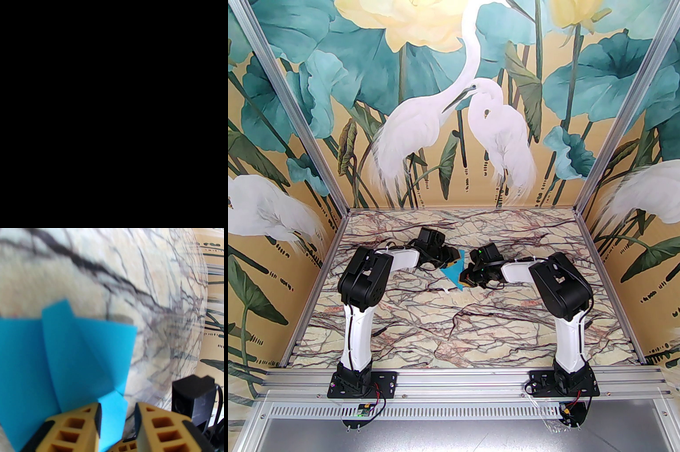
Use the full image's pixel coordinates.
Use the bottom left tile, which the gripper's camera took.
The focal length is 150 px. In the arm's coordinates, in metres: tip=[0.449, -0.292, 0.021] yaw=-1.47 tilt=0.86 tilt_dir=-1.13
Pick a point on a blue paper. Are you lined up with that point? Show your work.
Blue paper: pixel (56, 350)
Going straight down, the gripper lands at: (103, 399)
Error right in the image ≈ -0.030 m
Error up in the image ≈ 0.043 m
Image right, in the arm's axes = (cos(yaw), sin(yaw)) = (cos(-1.47), sin(-1.47)) = (0.101, -0.995)
Image up, in the arm's axes = (-sin(yaw), cos(yaw)) = (0.995, 0.101)
Move = error right · image right + error up · image up = -0.030 · (0.101, -0.995) + 0.043 · (0.995, 0.101) = (0.040, 0.034) m
Goal = tip + move = (0.449, -0.292) + (0.040, 0.034) = (0.489, -0.258) m
Distance to move = √(0.040² + 0.034²) = 0.052 m
Lined up (within 0.02 m)? 0.052 ≥ 0.02, so no
